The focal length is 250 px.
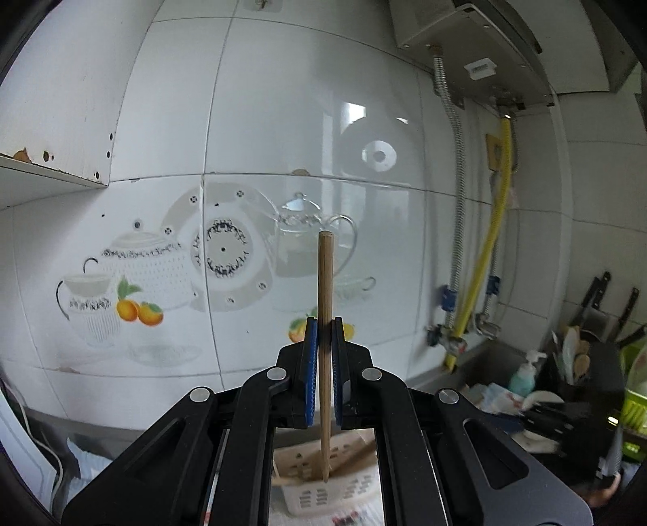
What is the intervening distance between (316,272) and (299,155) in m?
0.152

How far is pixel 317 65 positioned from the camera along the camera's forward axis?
27.2cm

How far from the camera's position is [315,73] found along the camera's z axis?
27.3cm

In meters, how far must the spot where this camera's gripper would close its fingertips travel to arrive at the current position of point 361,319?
0.247

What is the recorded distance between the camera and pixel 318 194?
30.7 cm

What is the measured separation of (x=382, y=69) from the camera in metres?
0.312

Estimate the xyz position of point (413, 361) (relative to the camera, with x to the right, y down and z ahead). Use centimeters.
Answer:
(17.1, 19.4, 43.8)

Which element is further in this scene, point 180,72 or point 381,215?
point 381,215

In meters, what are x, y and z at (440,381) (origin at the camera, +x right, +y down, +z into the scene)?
(0.250, 0.260, 0.456)

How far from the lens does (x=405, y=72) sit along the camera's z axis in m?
0.330

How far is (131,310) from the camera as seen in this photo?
0.230 metres

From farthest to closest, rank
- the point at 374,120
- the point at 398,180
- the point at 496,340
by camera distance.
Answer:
the point at 496,340 > the point at 398,180 > the point at 374,120

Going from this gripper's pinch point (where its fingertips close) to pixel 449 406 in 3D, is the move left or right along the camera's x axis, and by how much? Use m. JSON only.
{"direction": "right", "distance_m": 0.036}

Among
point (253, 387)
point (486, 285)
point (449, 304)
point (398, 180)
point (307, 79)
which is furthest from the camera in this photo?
point (486, 285)

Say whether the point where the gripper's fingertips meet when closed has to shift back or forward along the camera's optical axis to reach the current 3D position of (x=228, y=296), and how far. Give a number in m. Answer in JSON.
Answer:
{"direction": "forward", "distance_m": 0.151}

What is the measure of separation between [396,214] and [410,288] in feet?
0.412

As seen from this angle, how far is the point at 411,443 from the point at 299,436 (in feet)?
1.193

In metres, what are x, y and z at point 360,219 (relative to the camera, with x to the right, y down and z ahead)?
(0.048, -0.058, 0.338)

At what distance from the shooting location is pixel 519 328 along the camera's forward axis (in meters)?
0.486

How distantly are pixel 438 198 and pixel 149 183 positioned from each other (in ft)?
1.429

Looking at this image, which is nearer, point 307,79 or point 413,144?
point 307,79

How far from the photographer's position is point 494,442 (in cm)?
4.1

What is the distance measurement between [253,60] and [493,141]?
1.777 feet

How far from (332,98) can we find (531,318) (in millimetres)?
645

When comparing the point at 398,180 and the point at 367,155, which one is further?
the point at 398,180

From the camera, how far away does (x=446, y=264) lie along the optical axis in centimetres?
42.9

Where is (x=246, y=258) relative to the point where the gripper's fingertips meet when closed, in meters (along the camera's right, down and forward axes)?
(-0.094, -0.038, 0.153)
